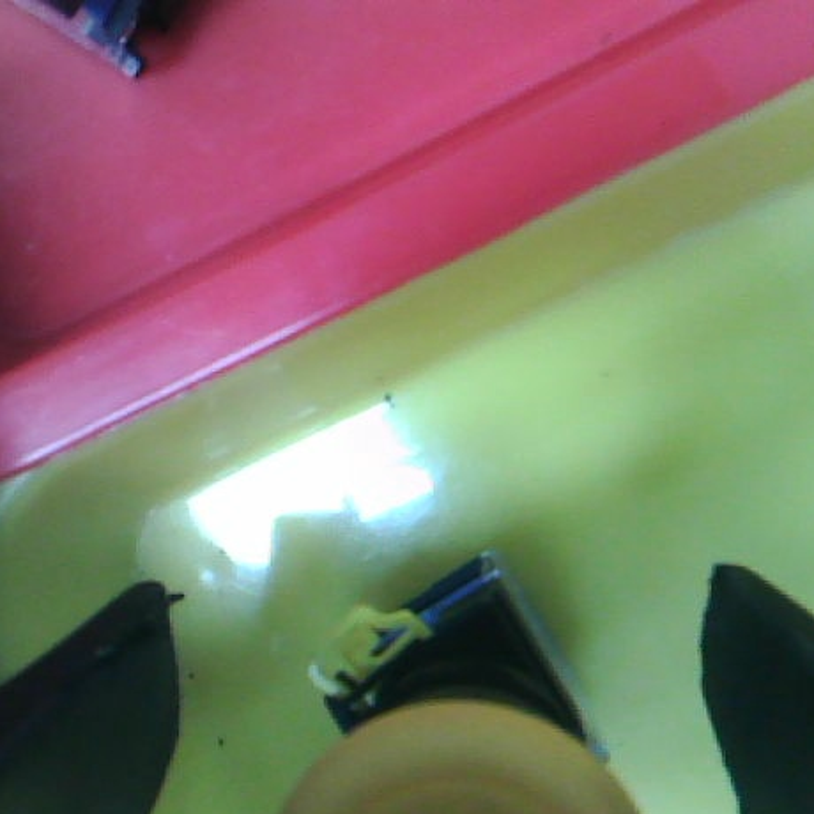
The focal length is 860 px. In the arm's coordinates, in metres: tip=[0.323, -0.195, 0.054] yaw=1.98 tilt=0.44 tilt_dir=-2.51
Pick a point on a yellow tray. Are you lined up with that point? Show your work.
Yellow tray: pixel (722, 407)
Going straight down, the gripper lands at: (448, 642)
Error right in the picture ≈ 0.044 m
Error up in the picture ≈ 0.032 m
Picture right, in the arm's axes = (cos(yaw), sin(yaw)) = (cos(1.98), sin(1.98)) = (-0.398, 0.917)
Picture up, in the arm's axes = (-sin(yaw), cos(yaw)) = (-0.917, -0.398)
Move = error right · picture right + error up · picture up = 0.044 · (-0.398, 0.917) + 0.032 · (-0.917, -0.398) = (-0.047, 0.028) m
New position = tip + move = (0.323, -0.195) + (-0.047, 0.028) = (0.276, -0.167) m
Distance to move = √((-0.047)² + 0.028²) = 0.055 m
Lined up (within 0.02 m)? 0.055 ≥ 0.02, so no
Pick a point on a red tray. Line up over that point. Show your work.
Red tray: pixel (229, 197)
Going straight down, the gripper lands at: (448, 642)
Error right in the picture ≈ -0.040 m
Error up in the picture ≈ 0.072 m
Picture right, in the arm's axes = (cos(yaw), sin(yaw)) = (cos(1.98), sin(1.98)) = (-0.398, 0.917)
Picture up, in the arm's axes = (-sin(yaw), cos(yaw)) = (-0.917, -0.398)
Move = error right · picture right + error up · picture up = -0.040 · (-0.398, 0.917) + 0.072 · (-0.917, -0.398) = (-0.050, -0.065) m
New position = tip + move = (0.323, -0.195) + (-0.050, -0.065) = (0.273, -0.260) m
Distance to move = √((-0.050)² + (-0.065)²) = 0.082 m
Lined up before moving (within 0.02 m)? 0.082 ≥ 0.02, so no
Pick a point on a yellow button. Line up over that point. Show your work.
Yellow button: pixel (457, 770)
Going straight down, the gripper lands at: (448, 642)
Error right in the picture ≈ 0.004 m
Error up in the picture ≈ -0.004 m
Picture right, in the arm's axes = (cos(yaw), sin(yaw)) = (cos(1.98), sin(1.98)) = (-0.398, 0.917)
Picture up, in the arm's axes = (-sin(yaw), cos(yaw)) = (-0.917, -0.398)
Move = error right · picture right + error up · picture up = 0.004 · (-0.398, 0.917) + (-0.004) · (-0.917, -0.398) = (0.002, 0.005) m
New position = tip + move = (0.323, -0.195) + (0.002, 0.005) = (0.325, -0.190) m
Distance to move = √(0.002² + 0.005²) = 0.005 m
Lined up before moving (within 0.02 m)? 0.005 < 0.02, so yes
